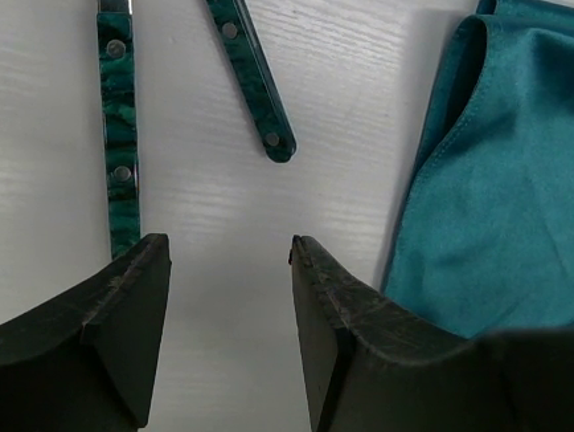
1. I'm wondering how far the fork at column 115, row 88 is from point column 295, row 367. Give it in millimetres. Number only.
167
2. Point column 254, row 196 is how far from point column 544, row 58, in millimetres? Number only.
146
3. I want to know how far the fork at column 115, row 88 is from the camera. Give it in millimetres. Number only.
180
